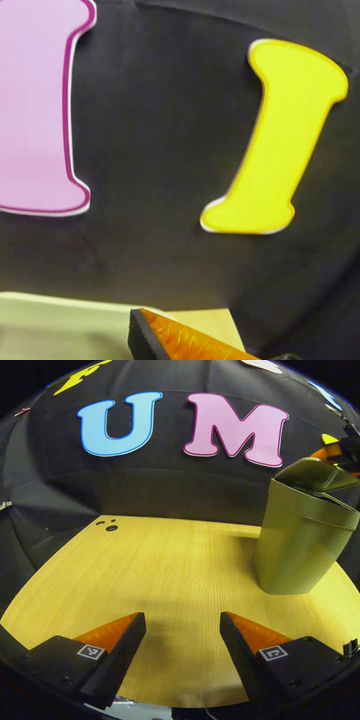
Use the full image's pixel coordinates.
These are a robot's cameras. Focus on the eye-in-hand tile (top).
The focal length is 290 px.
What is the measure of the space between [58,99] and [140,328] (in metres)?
0.250

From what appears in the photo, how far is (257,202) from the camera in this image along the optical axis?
395mm

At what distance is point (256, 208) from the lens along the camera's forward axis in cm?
40.1

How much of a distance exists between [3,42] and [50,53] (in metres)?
0.052

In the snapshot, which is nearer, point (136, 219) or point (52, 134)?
point (52, 134)

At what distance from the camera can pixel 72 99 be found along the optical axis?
0.272 meters

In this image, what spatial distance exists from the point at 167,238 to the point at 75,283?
0.177 meters

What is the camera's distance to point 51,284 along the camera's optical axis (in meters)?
0.416

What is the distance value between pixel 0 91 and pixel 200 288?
0.456 meters

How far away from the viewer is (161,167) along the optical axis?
337mm

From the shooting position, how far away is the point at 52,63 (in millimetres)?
246

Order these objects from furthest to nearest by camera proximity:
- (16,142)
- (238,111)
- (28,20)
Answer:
(238,111) → (16,142) → (28,20)

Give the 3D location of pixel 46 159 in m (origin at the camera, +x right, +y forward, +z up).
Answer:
(-0.147, 0.295, 0.027)

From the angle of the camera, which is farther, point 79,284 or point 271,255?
point 271,255

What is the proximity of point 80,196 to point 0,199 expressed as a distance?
104mm

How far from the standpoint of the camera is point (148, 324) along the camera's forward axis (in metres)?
0.125

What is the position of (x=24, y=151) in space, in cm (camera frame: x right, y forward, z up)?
(-16.8, 28.3, 3.8)

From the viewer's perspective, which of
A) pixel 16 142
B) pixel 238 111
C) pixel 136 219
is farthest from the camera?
pixel 136 219

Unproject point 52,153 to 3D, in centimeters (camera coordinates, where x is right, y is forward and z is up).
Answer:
(-13.8, 29.3, 3.4)

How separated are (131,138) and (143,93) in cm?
5.7

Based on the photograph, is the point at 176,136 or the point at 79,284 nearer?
the point at 176,136

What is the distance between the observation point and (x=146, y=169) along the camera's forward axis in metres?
0.334

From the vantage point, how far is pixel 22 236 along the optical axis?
34.7cm
